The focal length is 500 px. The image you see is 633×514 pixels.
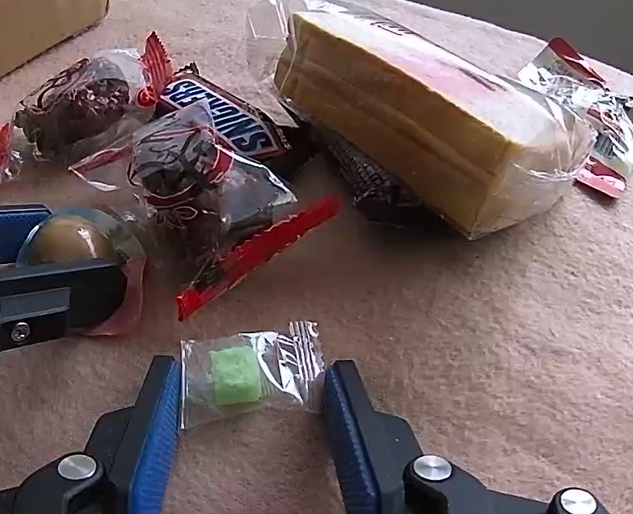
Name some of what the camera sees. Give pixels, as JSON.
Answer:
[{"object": "clear wrapper", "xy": [237, 375]}]

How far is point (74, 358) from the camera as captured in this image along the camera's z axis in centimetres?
12.4

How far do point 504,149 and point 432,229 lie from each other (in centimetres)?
4.5

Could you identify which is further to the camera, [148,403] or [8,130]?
[8,130]

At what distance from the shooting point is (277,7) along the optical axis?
0.538ft

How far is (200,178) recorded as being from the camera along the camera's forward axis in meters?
0.13

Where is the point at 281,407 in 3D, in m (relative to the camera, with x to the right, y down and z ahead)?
(-0.008, 0.037, 0.120)

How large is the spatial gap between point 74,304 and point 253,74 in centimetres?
15.2

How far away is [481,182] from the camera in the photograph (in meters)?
0.14

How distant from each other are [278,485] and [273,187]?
0.256ft

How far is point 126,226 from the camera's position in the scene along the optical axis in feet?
0.48

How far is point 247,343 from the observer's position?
0.13 m

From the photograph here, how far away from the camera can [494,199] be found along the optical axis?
0.14 meters

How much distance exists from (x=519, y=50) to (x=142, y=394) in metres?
0.29

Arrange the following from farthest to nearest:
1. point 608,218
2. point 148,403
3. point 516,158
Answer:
point 608,218
point 516,158
point 148,403

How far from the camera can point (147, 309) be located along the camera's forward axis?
137 mm

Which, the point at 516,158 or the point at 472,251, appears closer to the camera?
the point at 516,158

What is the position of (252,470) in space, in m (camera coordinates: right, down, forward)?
(-0.014, 0.050, 0.110)
